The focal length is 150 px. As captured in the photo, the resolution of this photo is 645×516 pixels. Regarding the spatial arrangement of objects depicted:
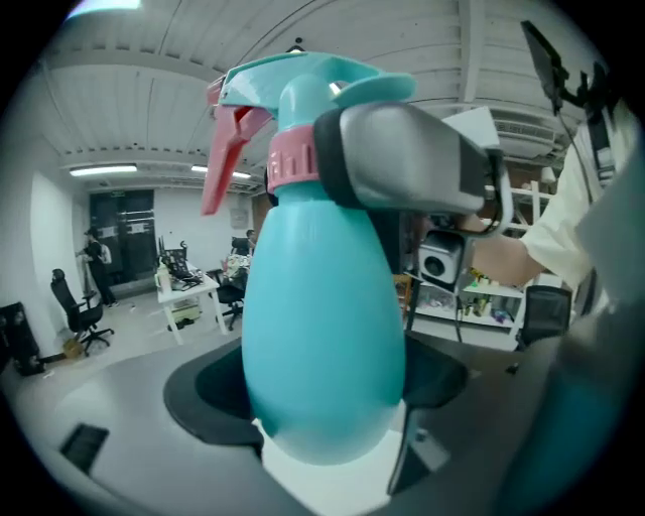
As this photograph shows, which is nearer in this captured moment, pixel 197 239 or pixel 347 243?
pixel 347 243

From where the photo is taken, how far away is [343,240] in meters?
0.06

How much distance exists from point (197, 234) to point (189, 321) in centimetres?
304.9

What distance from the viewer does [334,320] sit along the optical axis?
53mm

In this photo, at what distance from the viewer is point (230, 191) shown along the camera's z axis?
4.43 m

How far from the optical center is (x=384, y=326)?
6.1cm

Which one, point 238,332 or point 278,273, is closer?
point 278,273

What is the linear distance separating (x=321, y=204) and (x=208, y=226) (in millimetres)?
5408

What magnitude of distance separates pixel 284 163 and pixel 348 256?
0.179 ft

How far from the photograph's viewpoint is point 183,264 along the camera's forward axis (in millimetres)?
1200

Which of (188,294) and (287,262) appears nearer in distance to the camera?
(287,262)

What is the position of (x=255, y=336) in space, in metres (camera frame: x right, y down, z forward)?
(-0.030, 0.035, 0.061)

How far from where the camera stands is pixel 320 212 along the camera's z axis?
0.06 m

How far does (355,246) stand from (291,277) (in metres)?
0.03

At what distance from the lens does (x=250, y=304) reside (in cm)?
6.7

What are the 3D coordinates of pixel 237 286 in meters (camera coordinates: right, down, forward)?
(-1.201, 0.405, 2.006)

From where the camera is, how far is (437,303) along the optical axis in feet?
6.57

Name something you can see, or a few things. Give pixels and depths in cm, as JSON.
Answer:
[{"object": "pink collar", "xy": [291, 162], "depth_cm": 6.5}]
